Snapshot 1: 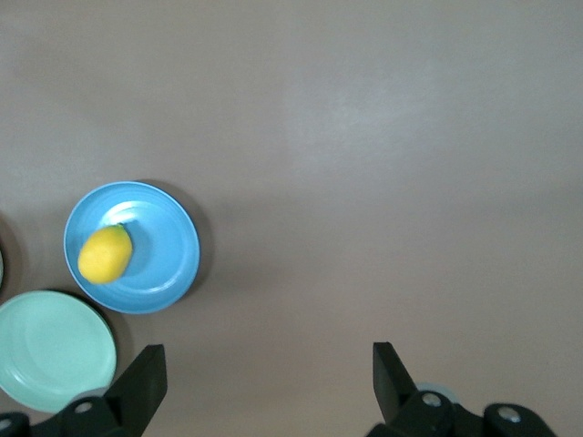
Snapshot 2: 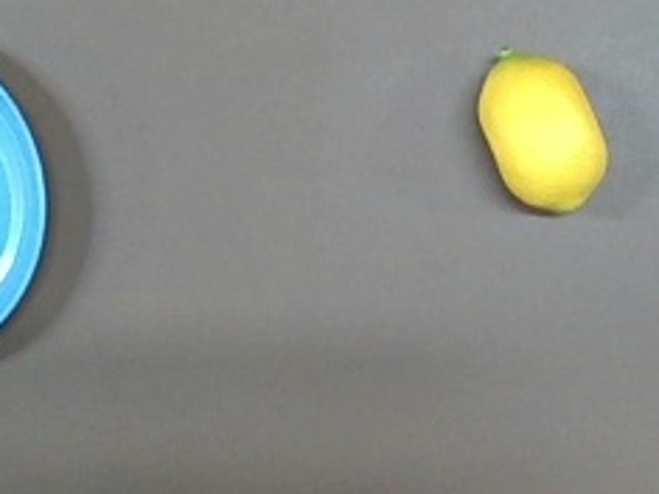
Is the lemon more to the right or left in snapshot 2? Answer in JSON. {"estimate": "right"}
